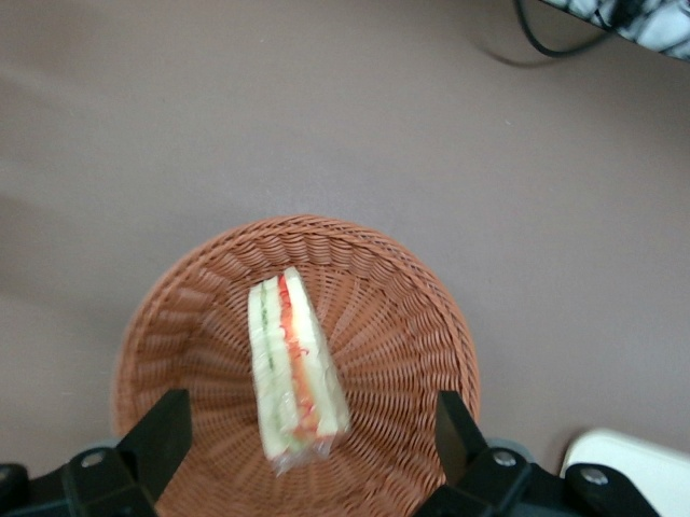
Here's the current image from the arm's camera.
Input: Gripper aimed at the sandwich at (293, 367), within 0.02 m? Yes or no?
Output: No.
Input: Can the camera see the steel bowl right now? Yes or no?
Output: No.
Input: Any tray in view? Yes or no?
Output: Yes.
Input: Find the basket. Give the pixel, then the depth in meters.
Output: (410, 312), 0.377 m
